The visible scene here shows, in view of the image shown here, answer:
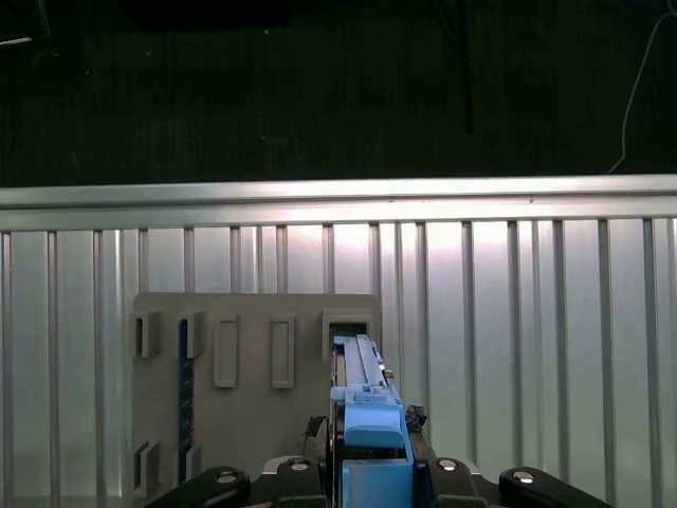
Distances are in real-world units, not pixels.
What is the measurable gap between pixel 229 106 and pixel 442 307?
1.028 metres

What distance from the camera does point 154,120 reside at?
1179mm

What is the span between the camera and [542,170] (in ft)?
3.883

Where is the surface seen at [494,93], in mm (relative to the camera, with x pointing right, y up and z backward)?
(444, 470, -1184)

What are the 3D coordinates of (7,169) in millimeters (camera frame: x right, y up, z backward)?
(-942, 253, -1178)

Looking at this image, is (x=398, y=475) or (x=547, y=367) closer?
(x=398, y=475)

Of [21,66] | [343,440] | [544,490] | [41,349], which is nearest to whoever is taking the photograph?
[544,490]

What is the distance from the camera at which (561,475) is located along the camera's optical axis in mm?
355

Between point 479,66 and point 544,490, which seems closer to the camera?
point 544,490

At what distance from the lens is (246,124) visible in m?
1.179

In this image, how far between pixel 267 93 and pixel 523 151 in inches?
29.32

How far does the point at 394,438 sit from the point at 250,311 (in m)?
0.243

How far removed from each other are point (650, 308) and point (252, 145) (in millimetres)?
1033

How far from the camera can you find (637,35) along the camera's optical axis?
3.933ft

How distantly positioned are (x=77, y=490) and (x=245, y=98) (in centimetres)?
105.1

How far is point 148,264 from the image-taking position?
355 millimetres

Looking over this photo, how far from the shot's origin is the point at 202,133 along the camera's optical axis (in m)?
1.179

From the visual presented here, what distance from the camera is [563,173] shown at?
1185 millimetres

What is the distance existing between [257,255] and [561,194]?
0.266 m

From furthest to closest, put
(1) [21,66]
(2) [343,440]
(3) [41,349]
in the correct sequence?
(1) [21,66]
(3) [41,349]
(2) [343,440]

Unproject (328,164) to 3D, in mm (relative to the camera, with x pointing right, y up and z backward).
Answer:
(-29, 265, -1179)

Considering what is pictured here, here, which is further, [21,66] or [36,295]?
[21,66]

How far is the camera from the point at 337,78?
1180 mm
